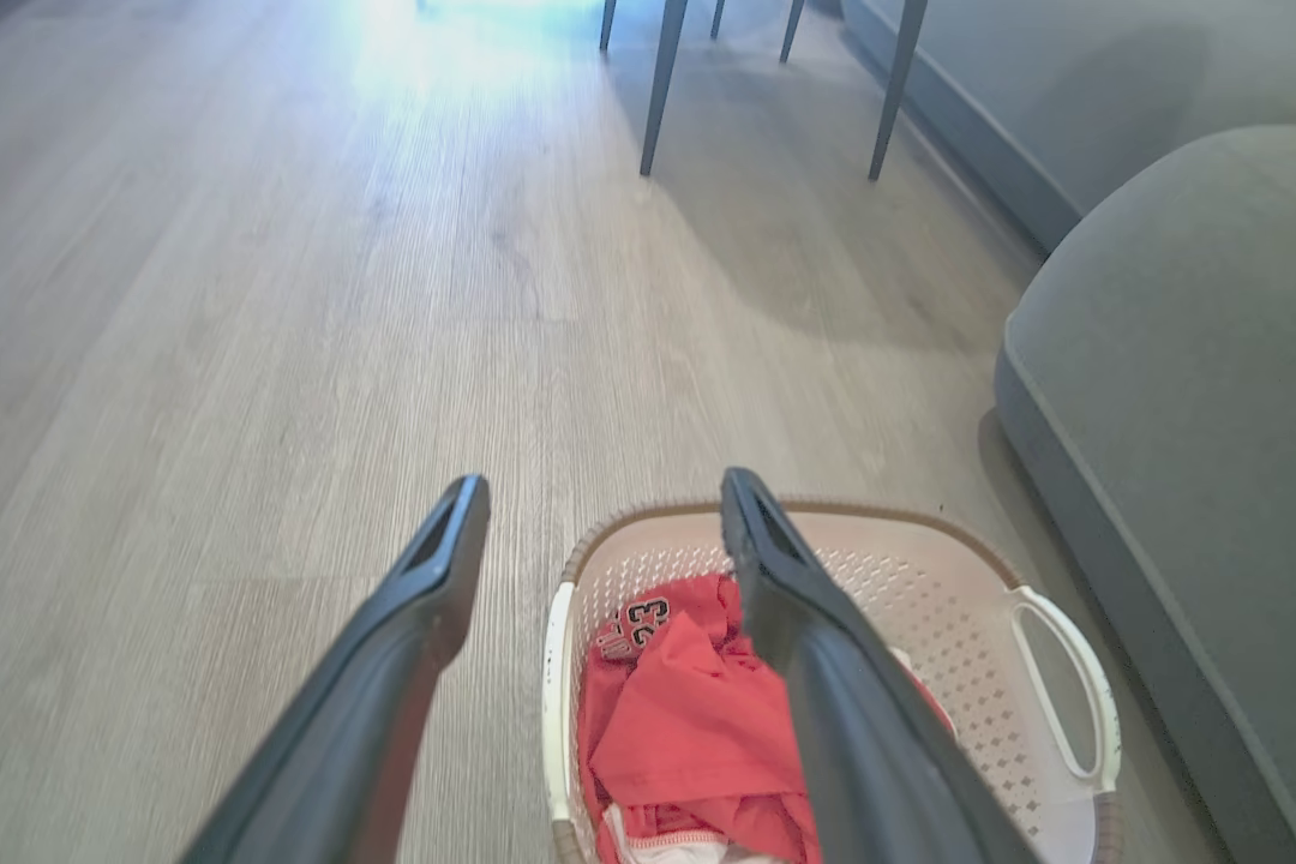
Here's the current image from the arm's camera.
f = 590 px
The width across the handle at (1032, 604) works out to four centimetres.
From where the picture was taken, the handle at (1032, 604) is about thirty-six centimetres away.
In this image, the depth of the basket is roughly forty-one centimetres.
